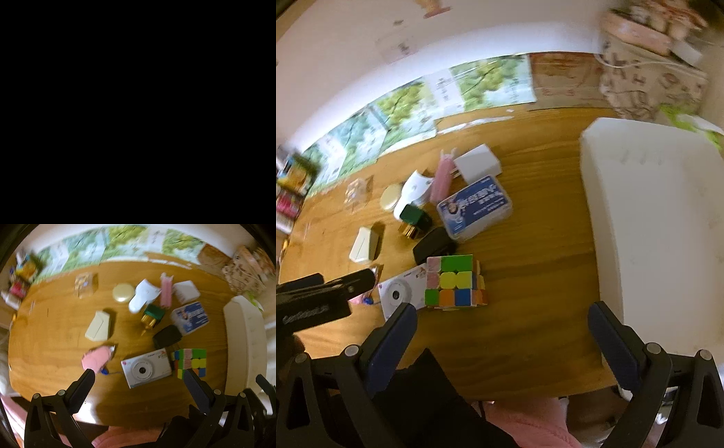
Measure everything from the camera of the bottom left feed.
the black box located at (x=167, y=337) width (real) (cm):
3.7
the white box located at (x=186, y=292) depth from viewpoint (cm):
22.2
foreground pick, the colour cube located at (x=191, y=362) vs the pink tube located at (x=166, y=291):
colour cube
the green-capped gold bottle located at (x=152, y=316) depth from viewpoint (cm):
19.5
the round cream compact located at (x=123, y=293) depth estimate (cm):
22.2
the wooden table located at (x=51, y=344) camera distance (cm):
20.3
